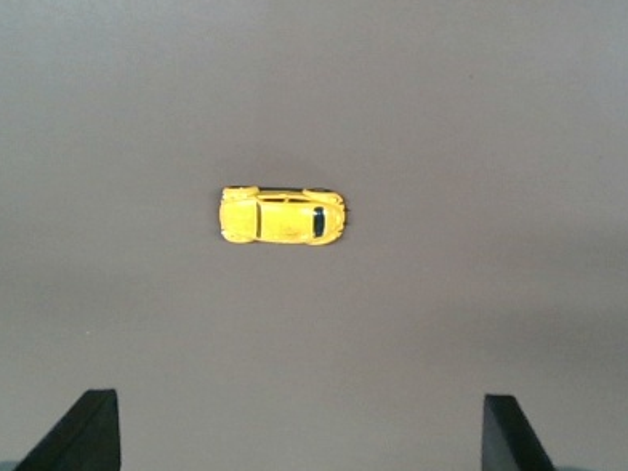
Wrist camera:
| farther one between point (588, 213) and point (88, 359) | Point (88, 359) |
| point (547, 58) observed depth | 488 mm |
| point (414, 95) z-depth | 507 mm |
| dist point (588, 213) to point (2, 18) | 526 mm |
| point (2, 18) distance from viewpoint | 522 mm |
